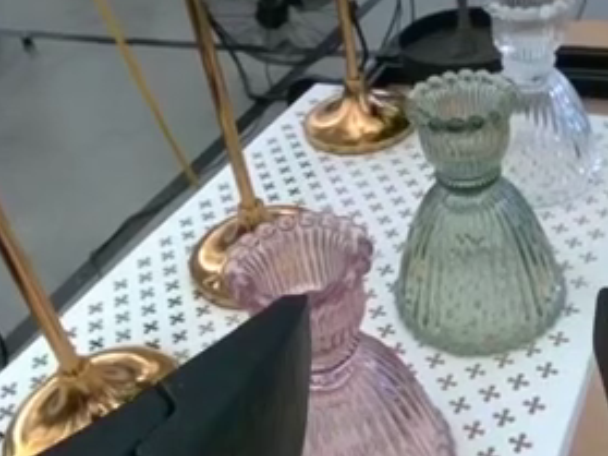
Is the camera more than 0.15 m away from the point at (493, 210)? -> yes
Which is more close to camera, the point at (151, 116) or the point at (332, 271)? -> the point at (332, 271)
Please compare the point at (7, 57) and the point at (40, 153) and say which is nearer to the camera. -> the point at (40, 153)
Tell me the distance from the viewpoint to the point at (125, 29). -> 3.51 m
